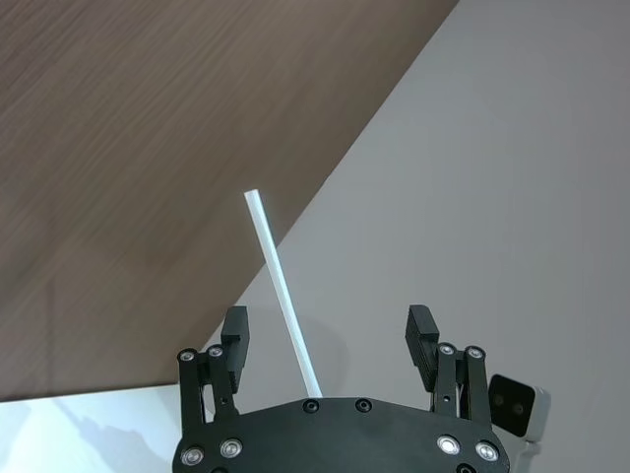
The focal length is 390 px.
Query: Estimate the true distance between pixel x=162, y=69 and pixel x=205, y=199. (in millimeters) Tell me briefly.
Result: Looks like 187 mm.
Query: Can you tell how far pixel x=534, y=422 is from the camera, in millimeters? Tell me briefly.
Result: Estimated at 291 mm.
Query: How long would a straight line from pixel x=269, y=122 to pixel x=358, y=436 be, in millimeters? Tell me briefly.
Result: That's roughly 456 mm.
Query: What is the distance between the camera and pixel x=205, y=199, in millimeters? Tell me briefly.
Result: Its depth is about 501 mm.
